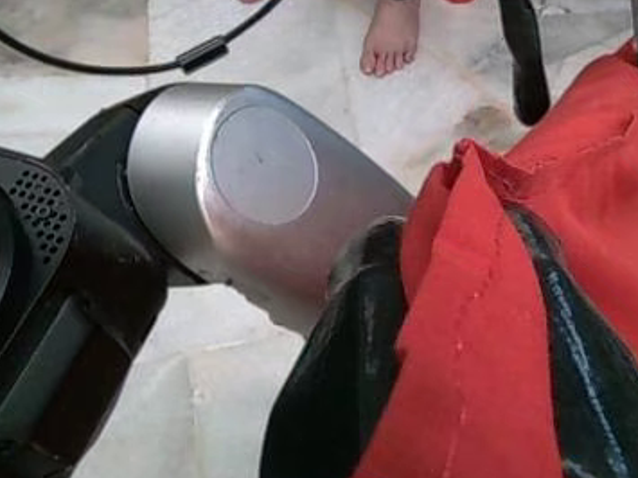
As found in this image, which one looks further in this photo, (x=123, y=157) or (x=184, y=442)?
(x=184, y=442)

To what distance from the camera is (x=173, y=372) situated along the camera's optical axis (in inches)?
39.74

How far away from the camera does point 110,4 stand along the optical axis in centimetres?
128.5

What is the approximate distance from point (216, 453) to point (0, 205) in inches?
29.90

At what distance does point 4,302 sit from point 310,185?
14.0 centimetres

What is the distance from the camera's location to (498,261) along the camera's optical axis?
0.224 ft

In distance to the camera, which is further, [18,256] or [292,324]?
[292,324]

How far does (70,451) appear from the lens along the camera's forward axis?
26.0 centimetres

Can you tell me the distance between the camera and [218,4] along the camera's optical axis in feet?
4.12

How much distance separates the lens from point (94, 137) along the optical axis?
32.4cm

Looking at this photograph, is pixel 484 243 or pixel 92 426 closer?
pixel 484 243

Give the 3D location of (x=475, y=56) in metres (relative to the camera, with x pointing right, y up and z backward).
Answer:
(0.253, 0.297, -1.142)

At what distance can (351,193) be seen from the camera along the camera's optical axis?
34.4 cm

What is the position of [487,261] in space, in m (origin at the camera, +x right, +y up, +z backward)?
(0.016, -0.002, -0.069)

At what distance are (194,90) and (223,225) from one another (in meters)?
0.07

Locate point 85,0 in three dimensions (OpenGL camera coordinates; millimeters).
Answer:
(-413, 424, -1297)

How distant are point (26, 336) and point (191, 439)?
0.76 metres

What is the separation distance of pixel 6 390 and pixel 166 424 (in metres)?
0.77

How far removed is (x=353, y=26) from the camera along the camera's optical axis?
120.1 centimetres

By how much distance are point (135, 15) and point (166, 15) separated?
0.05 meters

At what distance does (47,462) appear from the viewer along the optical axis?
25.5 centimetres

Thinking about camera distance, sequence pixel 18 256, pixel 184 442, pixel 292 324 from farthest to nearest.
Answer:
pixel 184 442 > pixel 292 324 > pixel 18 256

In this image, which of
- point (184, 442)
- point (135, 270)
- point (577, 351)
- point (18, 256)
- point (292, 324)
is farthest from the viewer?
point (184, 442)
